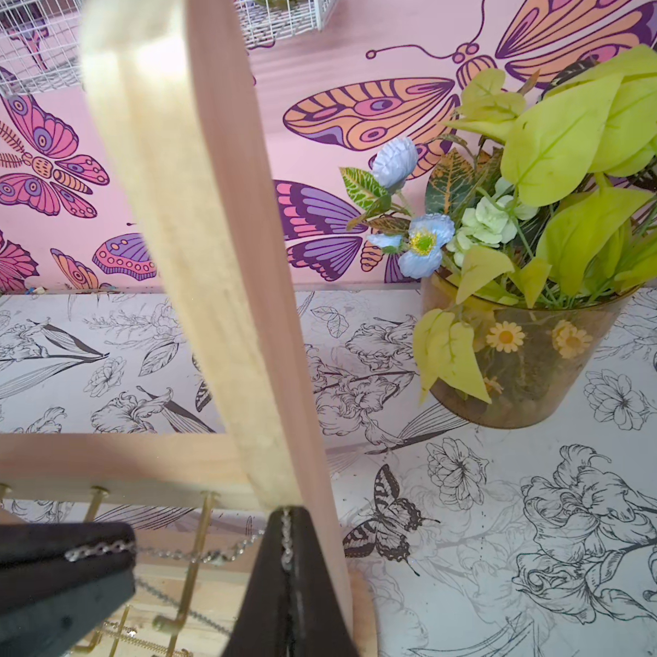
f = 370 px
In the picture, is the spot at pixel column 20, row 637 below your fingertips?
yes
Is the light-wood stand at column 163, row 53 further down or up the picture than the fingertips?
up
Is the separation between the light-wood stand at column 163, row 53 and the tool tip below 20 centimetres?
yes
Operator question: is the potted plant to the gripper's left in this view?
no
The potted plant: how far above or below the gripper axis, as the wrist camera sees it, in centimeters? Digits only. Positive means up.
4.8
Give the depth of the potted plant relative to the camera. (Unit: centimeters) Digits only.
25.9
